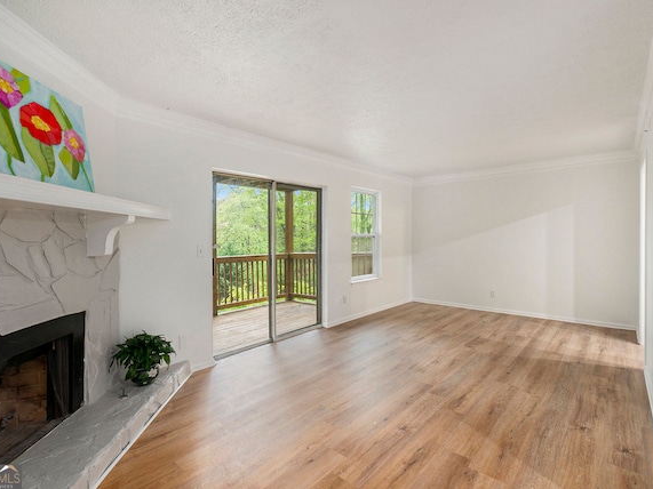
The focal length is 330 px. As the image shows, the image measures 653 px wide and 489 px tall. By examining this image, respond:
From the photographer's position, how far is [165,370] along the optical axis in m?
2.79

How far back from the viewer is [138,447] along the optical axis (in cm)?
193

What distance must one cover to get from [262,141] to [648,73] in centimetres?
316

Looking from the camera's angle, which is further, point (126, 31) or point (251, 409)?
point (251, 409)

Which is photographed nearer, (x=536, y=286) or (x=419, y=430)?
(x=419, y=430)

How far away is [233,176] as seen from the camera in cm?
353

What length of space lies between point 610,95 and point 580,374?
2.40 metres

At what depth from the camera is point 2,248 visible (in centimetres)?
162

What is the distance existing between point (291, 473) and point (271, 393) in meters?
0.94

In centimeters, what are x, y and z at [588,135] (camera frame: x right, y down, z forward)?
(287, -120, 374)

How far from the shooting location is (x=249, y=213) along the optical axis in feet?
12.4

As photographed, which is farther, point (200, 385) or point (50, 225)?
point (200, 385)

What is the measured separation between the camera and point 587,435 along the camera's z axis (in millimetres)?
2139

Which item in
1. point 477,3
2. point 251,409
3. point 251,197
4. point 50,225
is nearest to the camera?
point 477,3

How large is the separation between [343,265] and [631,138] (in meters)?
3.68

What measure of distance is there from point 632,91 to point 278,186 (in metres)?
3.28

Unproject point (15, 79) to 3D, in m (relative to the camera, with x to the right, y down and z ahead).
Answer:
(-1.64, -0.87, 1.68)

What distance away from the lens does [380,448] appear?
6.49 ft

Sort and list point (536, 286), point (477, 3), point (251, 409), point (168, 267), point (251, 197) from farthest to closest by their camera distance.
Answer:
point (536, 286) → point (251, 197) → point (168, 267) → point (251, 409) → point (477, 3)

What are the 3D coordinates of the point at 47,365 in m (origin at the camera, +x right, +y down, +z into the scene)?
(-1.74, 0.75, 1.99)

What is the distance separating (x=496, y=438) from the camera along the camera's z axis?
2.10 metres

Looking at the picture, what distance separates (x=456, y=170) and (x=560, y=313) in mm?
2641

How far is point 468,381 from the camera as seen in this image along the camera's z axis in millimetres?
2915
